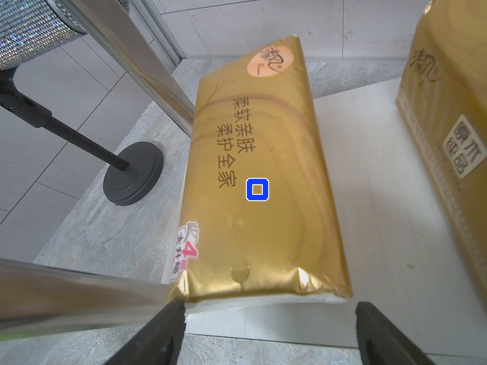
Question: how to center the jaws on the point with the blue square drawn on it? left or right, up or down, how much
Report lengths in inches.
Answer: Left: 0.2 inches, up: 1.8 inches

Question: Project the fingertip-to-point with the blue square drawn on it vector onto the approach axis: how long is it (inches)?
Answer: 1.0 inches

